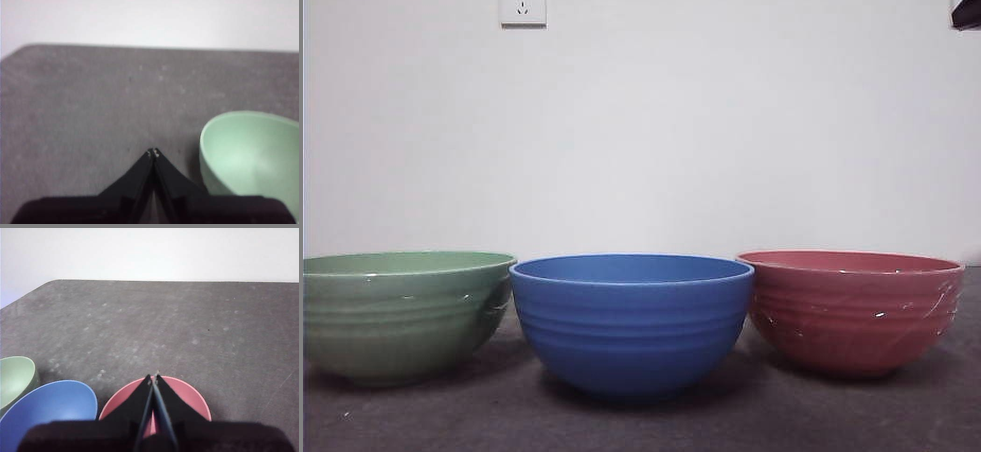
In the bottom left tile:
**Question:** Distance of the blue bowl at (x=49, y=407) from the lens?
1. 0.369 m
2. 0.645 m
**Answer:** 1

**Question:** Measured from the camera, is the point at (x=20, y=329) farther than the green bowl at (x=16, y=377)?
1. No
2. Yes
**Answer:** 2

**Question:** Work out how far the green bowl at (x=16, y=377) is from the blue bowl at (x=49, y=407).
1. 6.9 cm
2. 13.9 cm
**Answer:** 2

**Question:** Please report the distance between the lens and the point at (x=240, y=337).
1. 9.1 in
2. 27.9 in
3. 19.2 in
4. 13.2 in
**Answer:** 3

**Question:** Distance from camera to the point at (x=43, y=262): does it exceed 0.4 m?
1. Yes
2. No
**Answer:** 1

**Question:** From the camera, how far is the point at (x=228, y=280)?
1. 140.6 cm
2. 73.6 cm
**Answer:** 2

